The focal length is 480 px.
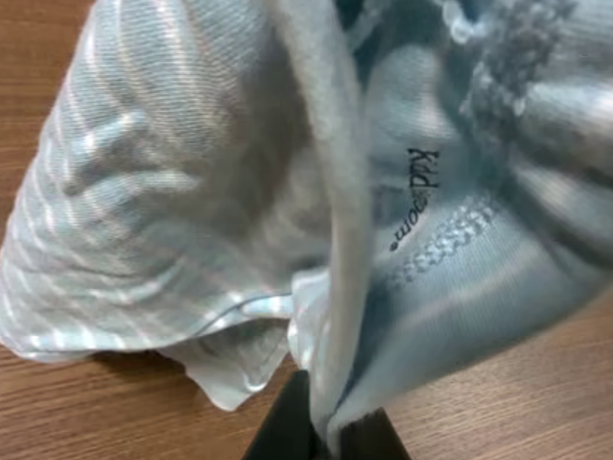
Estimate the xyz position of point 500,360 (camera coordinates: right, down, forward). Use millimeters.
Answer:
(128, 86, 310)

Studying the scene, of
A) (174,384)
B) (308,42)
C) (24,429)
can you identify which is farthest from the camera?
(174,384)

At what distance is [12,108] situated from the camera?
0.260m

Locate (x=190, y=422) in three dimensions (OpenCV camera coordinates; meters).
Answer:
(-0.054, 0.091, 0.230)

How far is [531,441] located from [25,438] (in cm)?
27.8

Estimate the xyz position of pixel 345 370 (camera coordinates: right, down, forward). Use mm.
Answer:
(7, 23, 79)

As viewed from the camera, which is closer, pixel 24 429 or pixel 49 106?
pixel 24 429

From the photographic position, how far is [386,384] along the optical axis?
7.8 cm

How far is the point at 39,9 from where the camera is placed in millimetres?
290

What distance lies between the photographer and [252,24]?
64mm

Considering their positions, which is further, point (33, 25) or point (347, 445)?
point (33, 25)

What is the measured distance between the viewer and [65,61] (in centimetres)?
28.3

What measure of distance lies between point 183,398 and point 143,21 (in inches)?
7.89

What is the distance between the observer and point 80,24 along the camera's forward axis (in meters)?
0.296

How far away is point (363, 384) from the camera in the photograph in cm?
8.0

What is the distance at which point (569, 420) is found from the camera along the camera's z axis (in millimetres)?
311

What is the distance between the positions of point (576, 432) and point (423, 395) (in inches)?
4.78

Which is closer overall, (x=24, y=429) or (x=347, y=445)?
(x=347, y=445)

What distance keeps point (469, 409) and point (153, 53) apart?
0.925 feet

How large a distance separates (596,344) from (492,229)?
0.350 m

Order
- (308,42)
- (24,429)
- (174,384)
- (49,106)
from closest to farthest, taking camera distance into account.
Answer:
(308,42) → (24,429) → (174,384) → (49,106)

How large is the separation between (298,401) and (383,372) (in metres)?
0.015

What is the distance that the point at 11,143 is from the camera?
25.3 cm
